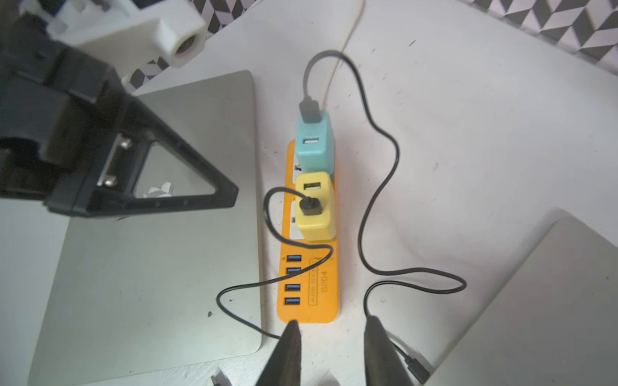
Which is farther away in this picture, point (26,188) or point (469,301)? Tell me briefly.
Of point (26,188) and point (469,301), the one with the larger depth is point (469,301).

Which is farther away in this picture, point (243,28) or point (114,195)? Tell me briefly.
Of point (243,28) and point (114,195), the one with the larger depth is point (243,28).

Which is farther away in this picture, point (70,309) or point (313,296)? Tell me briefly.
Of point (70,309) and point (313,296), the one with the larger depth is point (70,309).

distance camera point (508,28)
[millimeters] Tell me briefly.
From where the picture was taken, point (508,28) is about 321 millimetres away.

distance from point (114,195) to point (70,309)? [millimeters] Tell me briefly.
Point (114,195) and point (70,309) are 191 millimetres apart.

